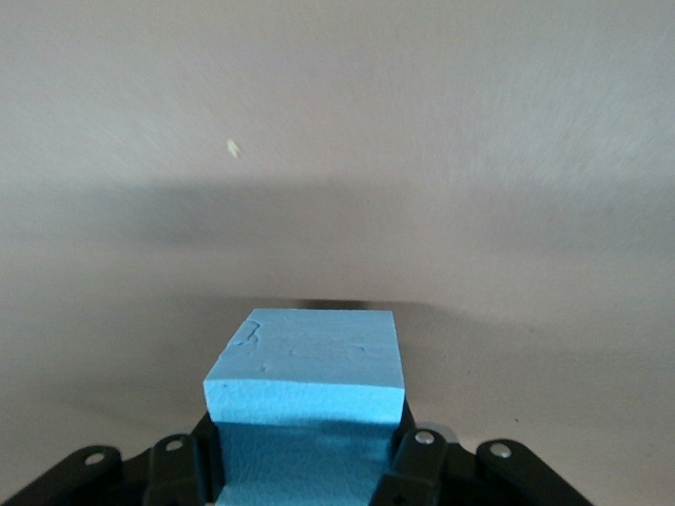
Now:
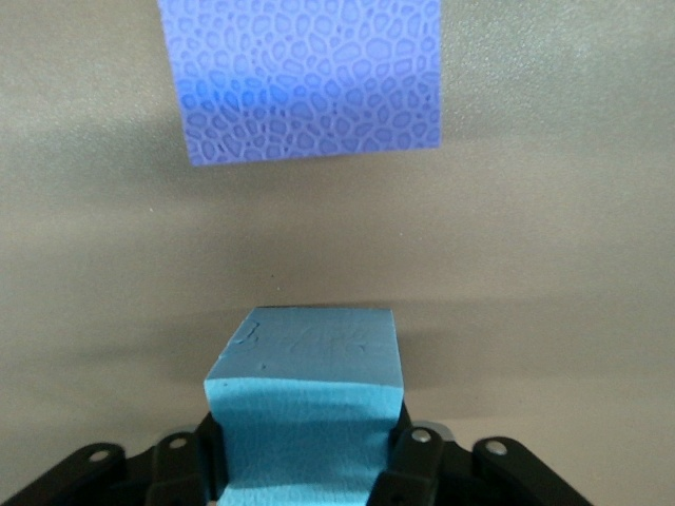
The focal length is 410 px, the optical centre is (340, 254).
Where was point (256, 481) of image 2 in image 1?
moved
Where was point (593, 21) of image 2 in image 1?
out of view
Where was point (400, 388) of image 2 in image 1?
moved
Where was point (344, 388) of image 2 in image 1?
moved
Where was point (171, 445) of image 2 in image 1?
on the gripper
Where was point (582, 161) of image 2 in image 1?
out of view
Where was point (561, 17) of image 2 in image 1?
out of view
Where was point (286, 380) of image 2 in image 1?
moved
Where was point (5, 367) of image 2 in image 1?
[613, 393]
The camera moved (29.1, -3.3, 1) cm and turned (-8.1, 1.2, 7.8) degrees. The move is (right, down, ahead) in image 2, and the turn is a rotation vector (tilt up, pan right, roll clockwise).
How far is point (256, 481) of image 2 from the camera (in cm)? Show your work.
In image 1: it moved, so can't triangulate
Depth by eye ≈ 12.7 cm
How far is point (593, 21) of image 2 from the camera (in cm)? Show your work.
In image 1: out of view, so can't triangulate
Depth by eye ≈ 13.0 cm
